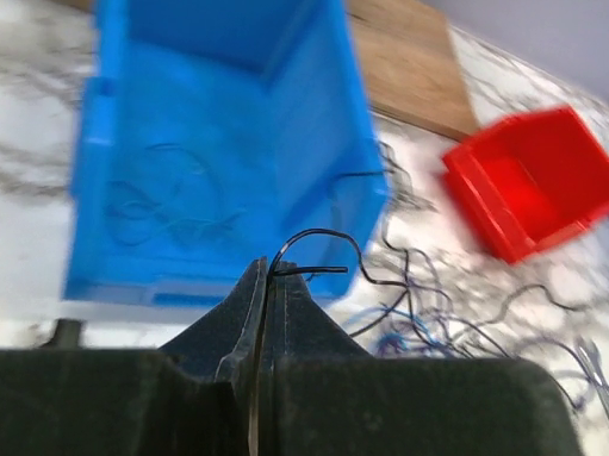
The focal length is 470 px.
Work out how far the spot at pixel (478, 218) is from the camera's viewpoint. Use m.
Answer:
It's 0.437 m away.
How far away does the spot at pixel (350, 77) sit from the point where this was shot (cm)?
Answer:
Depth: 28.1 cm.
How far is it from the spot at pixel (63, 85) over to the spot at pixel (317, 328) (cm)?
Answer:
I'd say 30.3 cm.
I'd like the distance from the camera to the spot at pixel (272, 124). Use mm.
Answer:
378 mm or so.
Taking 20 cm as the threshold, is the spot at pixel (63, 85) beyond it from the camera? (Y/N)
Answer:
Y
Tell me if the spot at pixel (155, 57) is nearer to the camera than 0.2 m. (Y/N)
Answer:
N
